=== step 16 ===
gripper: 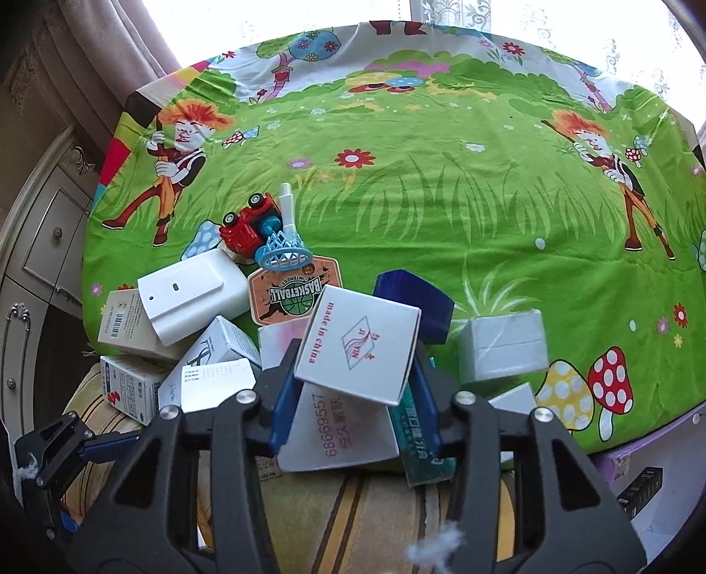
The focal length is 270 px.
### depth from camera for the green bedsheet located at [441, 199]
About 21.7 centimetres

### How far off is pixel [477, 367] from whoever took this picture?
About 12.0 centimetres

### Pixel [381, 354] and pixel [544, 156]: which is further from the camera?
Pixel [544, 156]

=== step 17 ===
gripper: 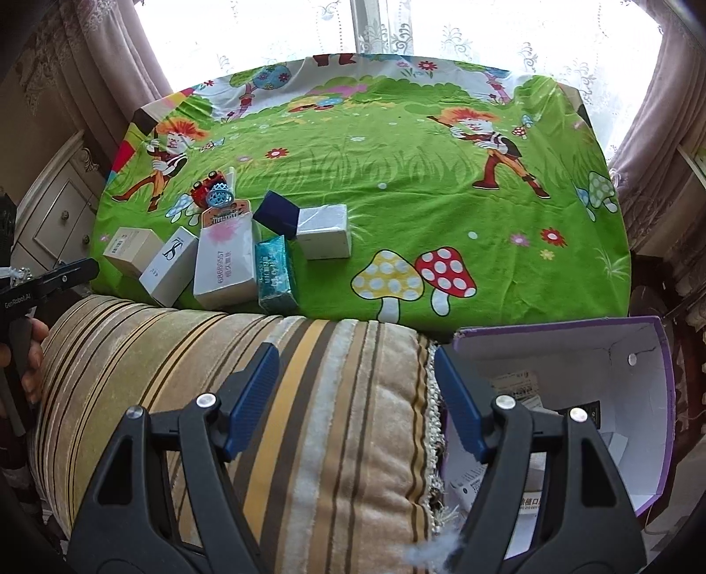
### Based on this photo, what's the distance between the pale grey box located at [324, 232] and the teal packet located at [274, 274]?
About 5.7 centimetres

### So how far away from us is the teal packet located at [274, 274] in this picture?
About 22.9 centimetres

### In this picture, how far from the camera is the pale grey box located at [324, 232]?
About 23.4 centimetres

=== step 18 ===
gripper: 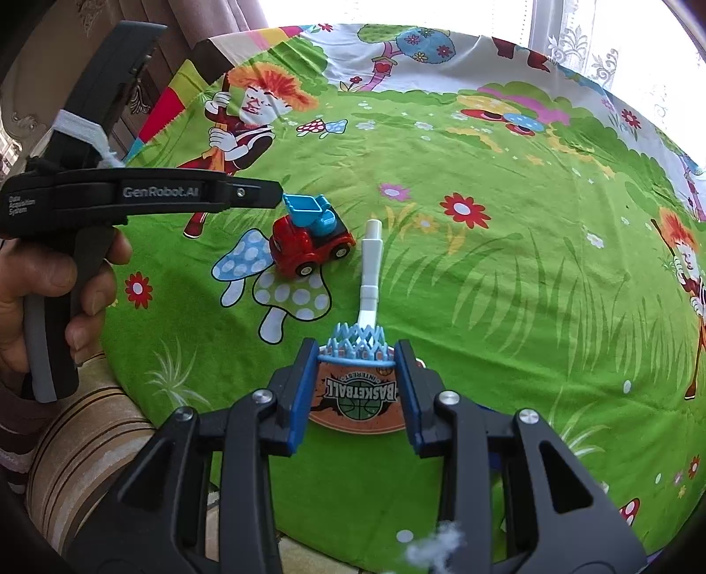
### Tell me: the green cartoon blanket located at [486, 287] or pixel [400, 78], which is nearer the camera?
The green cartoon blanket located at [486, 287]

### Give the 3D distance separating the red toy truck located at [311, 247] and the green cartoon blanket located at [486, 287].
About 11.5 centimetres

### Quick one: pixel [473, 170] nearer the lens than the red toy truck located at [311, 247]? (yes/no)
No

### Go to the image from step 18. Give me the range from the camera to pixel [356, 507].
About 11.0 centimetres

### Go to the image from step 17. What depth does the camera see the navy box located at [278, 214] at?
About 26.2 centimetres

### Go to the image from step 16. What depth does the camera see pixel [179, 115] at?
About 30.5 centimetres

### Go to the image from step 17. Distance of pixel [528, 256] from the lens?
About 24.6 centimetres

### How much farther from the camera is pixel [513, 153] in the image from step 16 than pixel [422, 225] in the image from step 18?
4.2 centimetres

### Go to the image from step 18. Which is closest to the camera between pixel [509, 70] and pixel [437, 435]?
Pixel [437, 435]

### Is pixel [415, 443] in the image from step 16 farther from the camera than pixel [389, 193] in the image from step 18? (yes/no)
No

